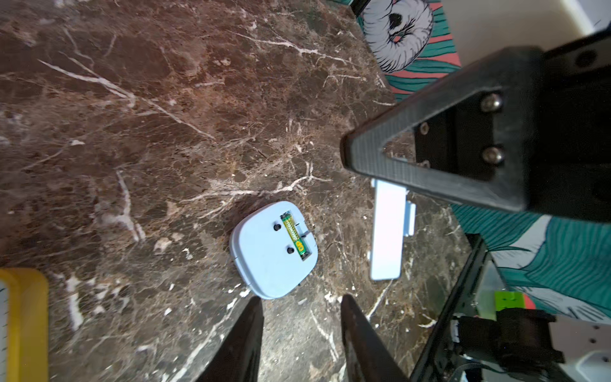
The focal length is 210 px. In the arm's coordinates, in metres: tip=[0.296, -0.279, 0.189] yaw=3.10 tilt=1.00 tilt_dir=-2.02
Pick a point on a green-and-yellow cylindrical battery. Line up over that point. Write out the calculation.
Green-and-yellow cylindrical battery: at (295, 236)
Spot straight below the gripper: (215, 295)
Gap right in the image ≈ 0.076 m
Gap up in the image ≈ 0.060 m
Image right, in the arm's axes = (cos(yaw), sin(yaw)) = (cos(3.10), sin(3.10)) = (-0.999, 0.042)
Image up, in the arm's axes = (-sin(yaw), cos(yaw)) = (-0.042, -0.999)
Move = gap right × image right + gap up × image up = 0.076 × (-0.999, 0.042) + 0.060 × (-0.042, -0.999) = (-0.078, -0.057) m
Goal = tip + move = (0.296, -0.279) + (-0.078, -0.057) = (0.218, -0.336) m
Length of the move = √((-0.078)² + (-0.057)²) = 0.097 m
Already lined up (within 0.02 m)? 0.097 ≥ 0.02, so no
